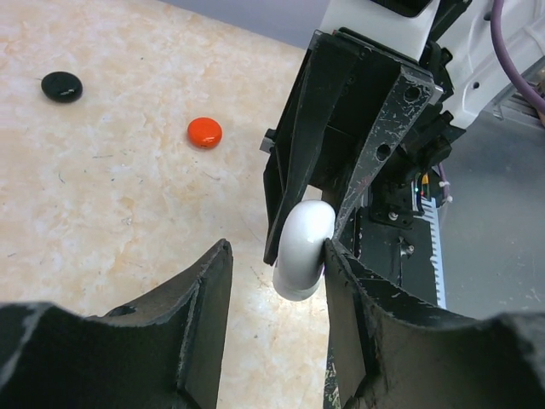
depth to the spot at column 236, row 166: 18.8in.
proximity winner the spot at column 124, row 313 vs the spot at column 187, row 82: The spot at column 124, row 313.
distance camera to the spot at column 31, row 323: 1.4in.
